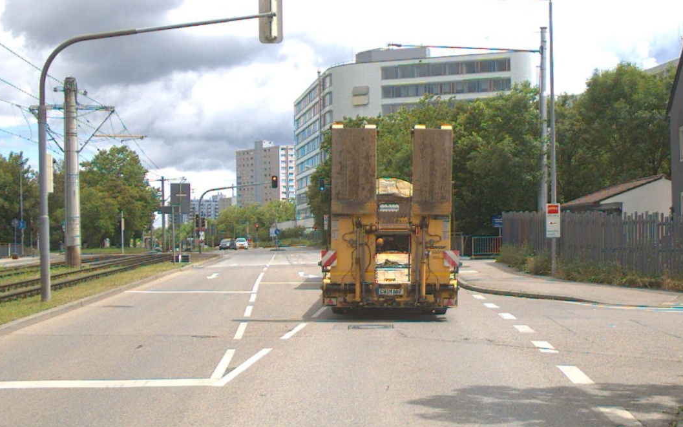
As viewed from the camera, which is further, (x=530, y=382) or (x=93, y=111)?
(x=93, y=111)

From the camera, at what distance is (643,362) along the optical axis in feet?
42.8

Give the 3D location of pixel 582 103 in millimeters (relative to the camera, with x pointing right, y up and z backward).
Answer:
(12574, 5470, -54056)

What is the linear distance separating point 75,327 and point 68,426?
30.6ft

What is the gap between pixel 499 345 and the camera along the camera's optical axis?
14954 millimetres

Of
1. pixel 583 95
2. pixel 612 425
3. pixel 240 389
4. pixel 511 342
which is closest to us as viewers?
pixel 612 425

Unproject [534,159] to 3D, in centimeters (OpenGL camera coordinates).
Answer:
(1027, 275, -5503)

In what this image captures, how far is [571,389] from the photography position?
10.5 metres

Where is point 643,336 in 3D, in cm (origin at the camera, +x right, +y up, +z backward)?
(480, -188, -1638)

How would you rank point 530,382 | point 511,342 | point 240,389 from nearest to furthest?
point 240,389, point 530,382, point 511,342

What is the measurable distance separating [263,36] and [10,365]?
40.4 feet

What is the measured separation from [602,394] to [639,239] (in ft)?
63.5

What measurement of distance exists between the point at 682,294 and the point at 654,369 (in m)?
15.2

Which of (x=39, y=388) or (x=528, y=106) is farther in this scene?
(x=528, y=106)

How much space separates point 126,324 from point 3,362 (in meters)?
5.34

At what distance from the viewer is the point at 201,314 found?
20.6 m

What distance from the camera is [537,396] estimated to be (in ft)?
33.0

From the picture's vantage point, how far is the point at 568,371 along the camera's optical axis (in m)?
12.0

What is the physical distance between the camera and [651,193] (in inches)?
1845

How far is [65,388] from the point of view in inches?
410

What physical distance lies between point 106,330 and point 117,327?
0.39m

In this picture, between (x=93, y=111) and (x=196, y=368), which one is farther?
(x=93, y=111)

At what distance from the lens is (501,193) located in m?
54.7
